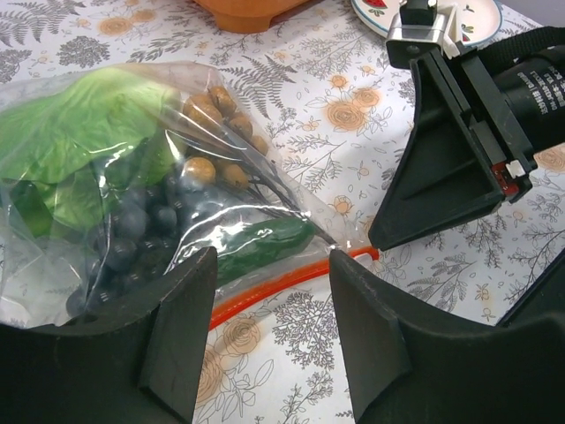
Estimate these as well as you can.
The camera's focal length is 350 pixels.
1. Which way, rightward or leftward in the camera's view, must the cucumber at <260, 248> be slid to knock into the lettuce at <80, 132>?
Leftward.
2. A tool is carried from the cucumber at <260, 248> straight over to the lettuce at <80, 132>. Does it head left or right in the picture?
Left.
